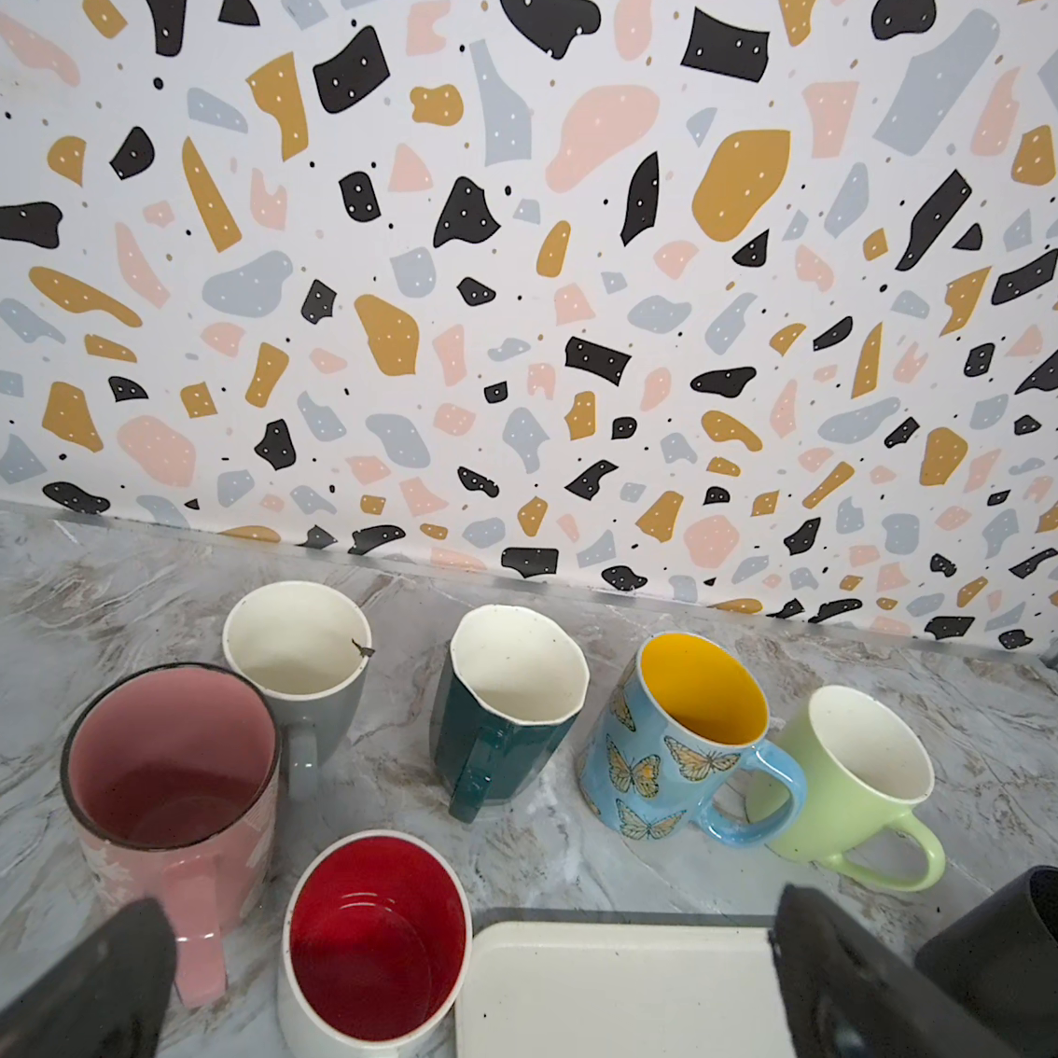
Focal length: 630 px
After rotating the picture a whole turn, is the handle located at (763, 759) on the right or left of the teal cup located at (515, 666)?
right

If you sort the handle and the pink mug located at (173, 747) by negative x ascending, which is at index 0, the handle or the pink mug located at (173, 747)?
the handle

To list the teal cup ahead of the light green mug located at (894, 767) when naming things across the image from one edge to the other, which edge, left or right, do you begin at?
left

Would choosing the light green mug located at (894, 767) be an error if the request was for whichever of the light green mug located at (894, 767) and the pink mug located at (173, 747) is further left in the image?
yes

